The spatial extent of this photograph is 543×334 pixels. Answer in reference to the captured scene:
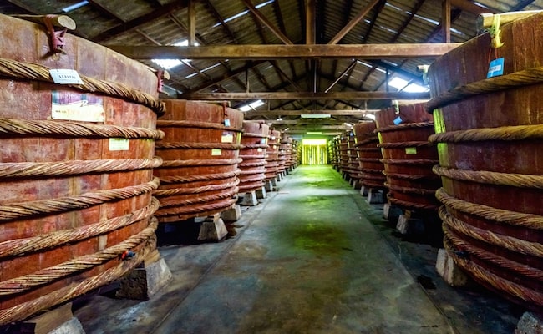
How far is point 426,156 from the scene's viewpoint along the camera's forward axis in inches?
141

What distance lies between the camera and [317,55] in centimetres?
488

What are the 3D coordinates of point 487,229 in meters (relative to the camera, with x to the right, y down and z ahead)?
(1.42, 0.41, 1.74)

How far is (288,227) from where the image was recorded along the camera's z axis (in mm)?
4352

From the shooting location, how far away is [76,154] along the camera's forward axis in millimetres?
1527

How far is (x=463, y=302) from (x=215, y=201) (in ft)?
9.16

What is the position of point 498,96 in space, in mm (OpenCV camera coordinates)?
(1356, -422, 1583)

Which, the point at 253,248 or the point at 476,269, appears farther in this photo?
the point at 253,248

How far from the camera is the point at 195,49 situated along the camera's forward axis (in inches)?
193

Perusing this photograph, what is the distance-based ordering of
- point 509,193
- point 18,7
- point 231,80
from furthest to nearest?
1. point 231,80
2. point 18,7
3. point 509,193

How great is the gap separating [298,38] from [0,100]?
39.4 ft

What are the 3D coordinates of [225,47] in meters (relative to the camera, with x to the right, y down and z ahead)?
(-0.85, -2.19, 4.84)

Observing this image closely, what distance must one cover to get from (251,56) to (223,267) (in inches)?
145

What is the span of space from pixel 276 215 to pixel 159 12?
16.1 feet

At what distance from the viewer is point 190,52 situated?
490 cm

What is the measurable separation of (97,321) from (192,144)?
1.95 metres

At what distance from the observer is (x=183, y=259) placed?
9.89 ft

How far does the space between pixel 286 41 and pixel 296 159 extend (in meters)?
17.3

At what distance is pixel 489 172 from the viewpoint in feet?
5.44

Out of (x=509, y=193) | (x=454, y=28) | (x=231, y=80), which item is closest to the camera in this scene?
(x=509, y=193)

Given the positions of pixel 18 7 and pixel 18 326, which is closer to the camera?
pixel 18 326

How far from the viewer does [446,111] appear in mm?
2080

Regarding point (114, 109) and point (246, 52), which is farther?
point (246, 52)
